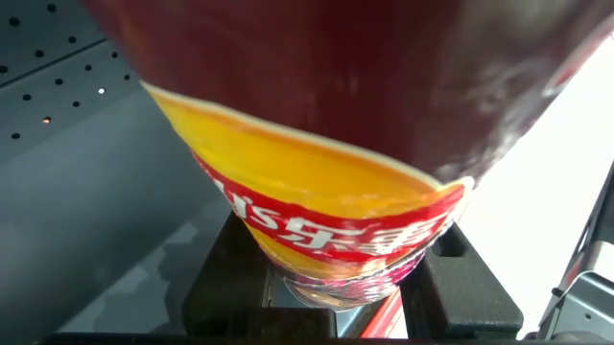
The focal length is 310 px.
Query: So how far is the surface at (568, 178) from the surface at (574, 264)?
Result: 14.8 centimetres.
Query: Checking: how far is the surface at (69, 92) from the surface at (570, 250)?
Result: 56.8 centimetres.
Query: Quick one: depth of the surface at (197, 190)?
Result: 26.5 centimetres.
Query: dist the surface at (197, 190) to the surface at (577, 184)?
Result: 51.7 centimetres.
